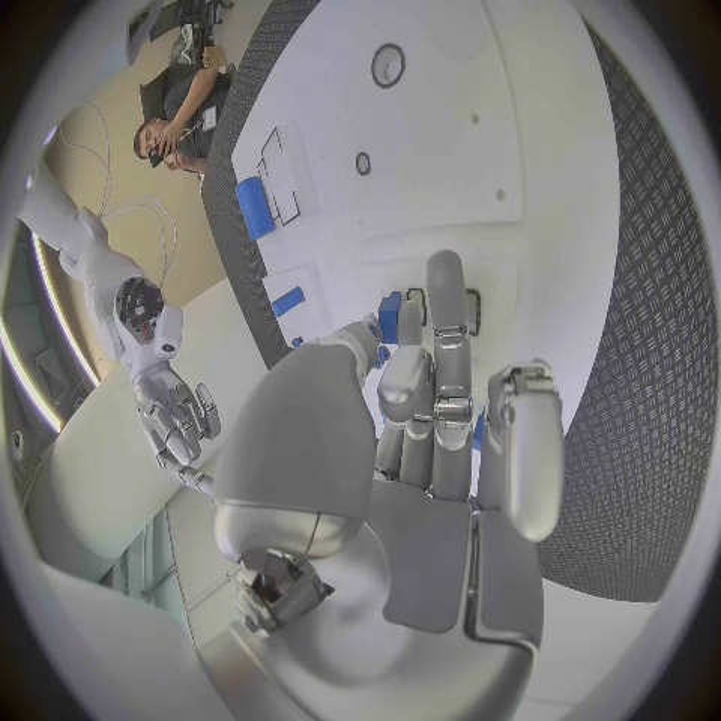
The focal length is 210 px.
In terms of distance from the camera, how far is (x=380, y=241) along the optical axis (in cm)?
12.8

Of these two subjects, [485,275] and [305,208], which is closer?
[485,275]

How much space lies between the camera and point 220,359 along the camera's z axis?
120.1 centimetres

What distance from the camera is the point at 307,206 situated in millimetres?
145

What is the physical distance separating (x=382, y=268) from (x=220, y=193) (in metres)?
0.403

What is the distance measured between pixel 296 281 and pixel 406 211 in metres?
0.148

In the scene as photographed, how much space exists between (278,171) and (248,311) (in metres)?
0.398

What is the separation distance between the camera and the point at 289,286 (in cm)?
22.8

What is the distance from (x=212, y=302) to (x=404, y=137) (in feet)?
4.682

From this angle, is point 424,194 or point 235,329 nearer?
point 424,194

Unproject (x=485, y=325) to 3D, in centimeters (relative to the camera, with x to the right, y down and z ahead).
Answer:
(7.0, -1.7, 10.3)

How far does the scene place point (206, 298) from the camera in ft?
3.453

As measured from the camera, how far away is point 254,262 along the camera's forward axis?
1.023ft

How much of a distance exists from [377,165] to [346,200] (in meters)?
0.036

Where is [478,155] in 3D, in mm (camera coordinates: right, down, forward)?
(51, -73, 63)

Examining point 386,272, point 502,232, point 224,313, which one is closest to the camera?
point 502,232

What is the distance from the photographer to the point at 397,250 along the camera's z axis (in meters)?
0.122

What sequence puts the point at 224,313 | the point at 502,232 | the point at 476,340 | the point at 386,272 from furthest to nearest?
the point at 224,313 > the point at 386,272 > the point at 476,340 > the point at 502,232

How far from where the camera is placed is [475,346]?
0.374 feet

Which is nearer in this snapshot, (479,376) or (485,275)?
(485,275)

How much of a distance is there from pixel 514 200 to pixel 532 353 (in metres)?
0.067

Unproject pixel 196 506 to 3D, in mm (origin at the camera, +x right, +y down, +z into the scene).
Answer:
(-1054, 728, 923)

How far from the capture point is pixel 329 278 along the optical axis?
7.37 inches
